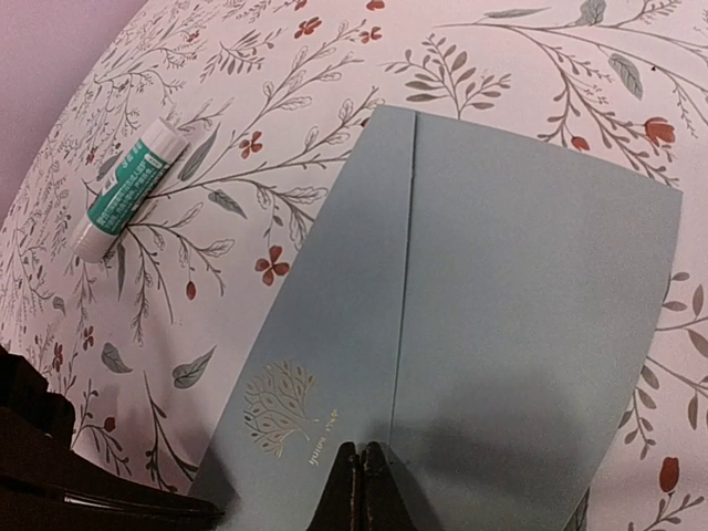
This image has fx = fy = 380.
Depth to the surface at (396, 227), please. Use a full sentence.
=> The z-distance from the camera to the surface at (396, 227) is 11.7 cm.
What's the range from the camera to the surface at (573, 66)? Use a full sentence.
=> In this image, the depth of the surface at (573, 66) is roughly 10.9 cm.
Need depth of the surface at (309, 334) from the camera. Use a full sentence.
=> Relative to the camera, the surface at (309, 334) sits at a depth of 11.7 cm.
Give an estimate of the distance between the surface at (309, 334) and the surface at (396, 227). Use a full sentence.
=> The direct distance between the surface at (309, 334) and the surface at (396, 227) works out to 4.3 cm.
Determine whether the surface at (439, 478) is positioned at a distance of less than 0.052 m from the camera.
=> no
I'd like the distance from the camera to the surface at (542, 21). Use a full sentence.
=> The range from the camera to the surface at (542, 21) is 12.0 cm.
